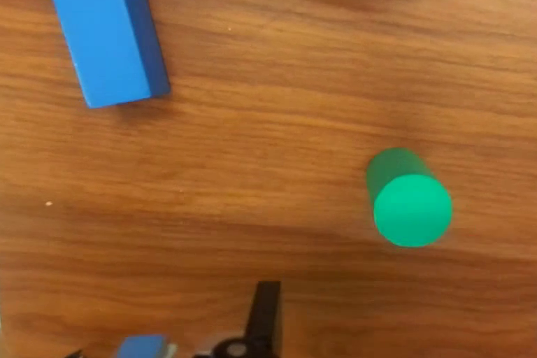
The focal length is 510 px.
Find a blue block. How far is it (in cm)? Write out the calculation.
Pixel: (109, 46)
Opposite edges: (70, 52), (155, 30)
Apparent size = sqrt((155 - 70)**2 + (52 - 30)**2) = 88 px
Actual size ~ 3.7 cm
Distance = focal length * actual size / apparent size = 510 * 3.7 / 88 = 21.4 cm
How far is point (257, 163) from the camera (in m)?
0.250
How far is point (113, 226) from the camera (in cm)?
26.4
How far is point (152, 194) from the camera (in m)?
0.257
